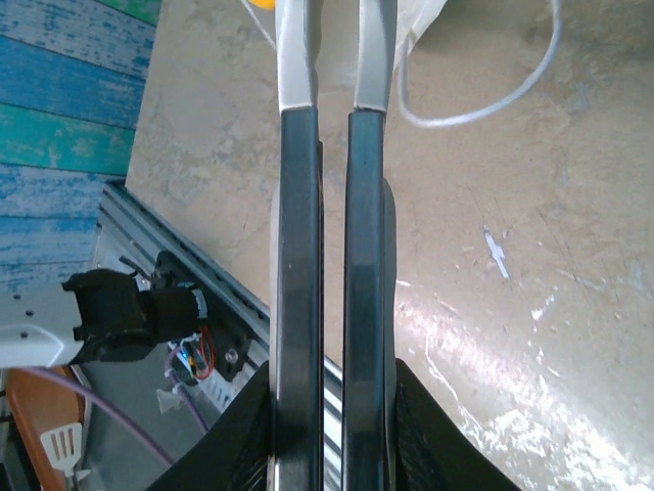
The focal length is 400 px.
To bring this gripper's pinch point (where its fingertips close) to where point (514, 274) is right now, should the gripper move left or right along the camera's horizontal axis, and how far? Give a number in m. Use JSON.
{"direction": "right", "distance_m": 0.121}

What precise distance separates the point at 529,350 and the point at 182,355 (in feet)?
1.337

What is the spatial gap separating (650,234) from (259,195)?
0.322 meters

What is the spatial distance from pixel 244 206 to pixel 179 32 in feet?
0.868

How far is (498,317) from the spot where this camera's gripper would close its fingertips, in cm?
20.8

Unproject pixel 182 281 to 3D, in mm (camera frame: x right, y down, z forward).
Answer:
(-179, 48, 493)

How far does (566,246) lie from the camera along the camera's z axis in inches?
9.55

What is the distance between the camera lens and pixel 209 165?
1.548 ft

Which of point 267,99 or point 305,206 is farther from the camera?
point 267,99

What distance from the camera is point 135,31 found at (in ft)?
1.922

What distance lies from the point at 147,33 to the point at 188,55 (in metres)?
0.163

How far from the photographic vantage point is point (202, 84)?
478mm

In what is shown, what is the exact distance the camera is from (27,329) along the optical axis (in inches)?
12.50

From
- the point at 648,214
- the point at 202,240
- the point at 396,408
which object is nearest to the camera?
the point at 396,408

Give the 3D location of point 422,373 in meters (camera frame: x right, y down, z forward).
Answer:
(0.072, 0.099, 0.303)

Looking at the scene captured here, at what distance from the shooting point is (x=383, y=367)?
7.3 centimetres

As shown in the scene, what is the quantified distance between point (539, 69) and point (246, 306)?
0.340 m

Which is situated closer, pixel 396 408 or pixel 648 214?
pixel 396 408

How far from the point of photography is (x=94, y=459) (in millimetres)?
685

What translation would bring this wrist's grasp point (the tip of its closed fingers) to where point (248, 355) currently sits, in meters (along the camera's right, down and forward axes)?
(-0.086, 0.089, 0.338)

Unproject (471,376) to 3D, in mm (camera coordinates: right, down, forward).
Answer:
(102, 94, 280)

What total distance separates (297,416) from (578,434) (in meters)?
0.247

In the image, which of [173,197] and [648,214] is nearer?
[648,214]

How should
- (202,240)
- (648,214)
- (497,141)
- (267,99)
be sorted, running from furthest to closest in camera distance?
(202,240) > (267,99) > (497,141) > (648,214)

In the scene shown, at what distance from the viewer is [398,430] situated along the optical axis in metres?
0.070

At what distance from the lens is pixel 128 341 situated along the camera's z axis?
37.8 cm

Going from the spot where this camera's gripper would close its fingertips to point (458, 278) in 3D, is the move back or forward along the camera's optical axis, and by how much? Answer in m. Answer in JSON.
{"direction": "forward", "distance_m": 0.190}
